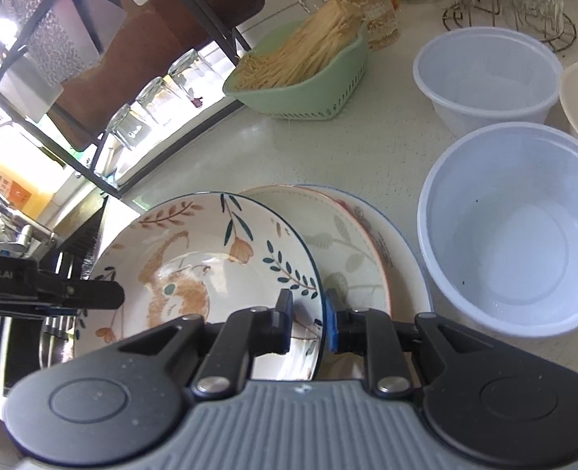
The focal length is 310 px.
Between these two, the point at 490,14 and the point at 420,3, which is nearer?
the point at 490,14

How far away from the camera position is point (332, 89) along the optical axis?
0.757 ft

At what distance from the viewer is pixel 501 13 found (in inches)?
8.50

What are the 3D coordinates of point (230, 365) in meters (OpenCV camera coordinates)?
(-0.013, 0.030, 0.065)

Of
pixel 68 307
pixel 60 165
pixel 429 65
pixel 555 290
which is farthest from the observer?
pixel 60 165

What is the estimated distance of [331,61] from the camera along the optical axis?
209mm

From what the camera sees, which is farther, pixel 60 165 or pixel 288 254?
pixel 60 165

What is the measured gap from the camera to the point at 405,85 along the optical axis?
246 millimetres

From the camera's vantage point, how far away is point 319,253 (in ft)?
0.564

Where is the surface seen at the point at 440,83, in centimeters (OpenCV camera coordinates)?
(12.2, -12.3, 20.4)

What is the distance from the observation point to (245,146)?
31.9cm

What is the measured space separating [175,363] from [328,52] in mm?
245

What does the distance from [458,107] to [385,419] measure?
0.177 m

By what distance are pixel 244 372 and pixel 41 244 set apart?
33.06 inches

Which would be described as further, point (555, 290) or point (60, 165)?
point (60, 165)

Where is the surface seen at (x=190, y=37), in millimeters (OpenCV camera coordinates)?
(-139, -267, 341)

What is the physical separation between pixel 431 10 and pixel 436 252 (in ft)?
1.144

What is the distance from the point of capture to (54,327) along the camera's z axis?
47.2 centimetres

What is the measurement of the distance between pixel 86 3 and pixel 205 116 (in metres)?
0.225

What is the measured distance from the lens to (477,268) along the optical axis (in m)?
0.152

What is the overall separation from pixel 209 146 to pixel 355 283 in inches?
10.91

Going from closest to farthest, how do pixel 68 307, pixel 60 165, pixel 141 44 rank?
pixel 68 307, pixel 141 44, pixel 60 165

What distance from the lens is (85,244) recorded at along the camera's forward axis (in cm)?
54.9
